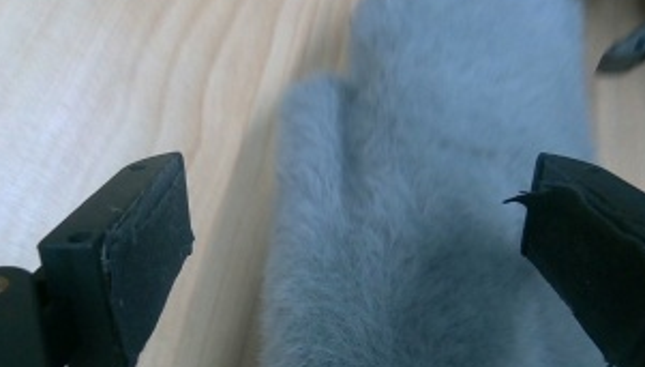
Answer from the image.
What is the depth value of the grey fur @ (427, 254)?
approximately 10.8 cm
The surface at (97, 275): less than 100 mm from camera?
yes
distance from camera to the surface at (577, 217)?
approximately 8.3 cm
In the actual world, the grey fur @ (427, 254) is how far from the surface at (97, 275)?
approximately 7.0 cm
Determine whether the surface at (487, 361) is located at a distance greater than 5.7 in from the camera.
no
